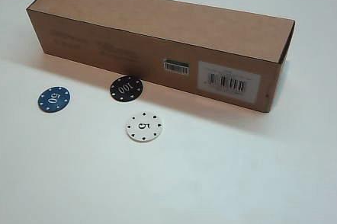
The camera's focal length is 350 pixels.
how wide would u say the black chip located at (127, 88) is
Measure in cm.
Just about 3.9 cm.
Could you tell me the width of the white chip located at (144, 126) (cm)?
My estimate is 3.9 cm.
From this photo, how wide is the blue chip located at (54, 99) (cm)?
Roughly 3.9 cm.
